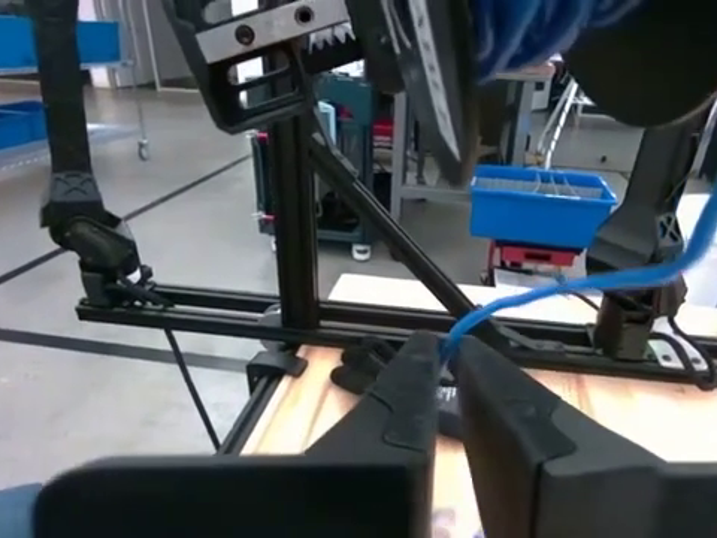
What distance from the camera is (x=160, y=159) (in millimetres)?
4246

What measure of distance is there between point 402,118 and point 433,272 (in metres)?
1.907

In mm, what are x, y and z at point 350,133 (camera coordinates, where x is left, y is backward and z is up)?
(33, -2292, 636)

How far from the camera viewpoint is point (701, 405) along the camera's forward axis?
0.450 meters

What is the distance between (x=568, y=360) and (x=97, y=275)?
0.537 metres

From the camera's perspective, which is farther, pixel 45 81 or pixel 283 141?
pixel 45 81

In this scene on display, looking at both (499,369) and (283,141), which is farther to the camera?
(283,141)

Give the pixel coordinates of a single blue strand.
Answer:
[456, 335]

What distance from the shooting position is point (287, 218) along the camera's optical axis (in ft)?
1.621

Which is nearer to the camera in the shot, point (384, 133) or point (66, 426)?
point (66, 426)

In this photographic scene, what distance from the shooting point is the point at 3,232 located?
285.8 centimetres

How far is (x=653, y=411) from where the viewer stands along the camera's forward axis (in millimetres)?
446

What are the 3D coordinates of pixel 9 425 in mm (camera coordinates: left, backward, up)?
(1020, -1509, -460)

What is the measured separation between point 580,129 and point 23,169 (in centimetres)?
499.8

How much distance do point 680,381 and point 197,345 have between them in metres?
1.651

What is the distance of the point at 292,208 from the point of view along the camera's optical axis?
0.489m

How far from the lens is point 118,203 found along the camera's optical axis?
325.7 cm

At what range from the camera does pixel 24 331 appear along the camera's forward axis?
195.9 centimetres
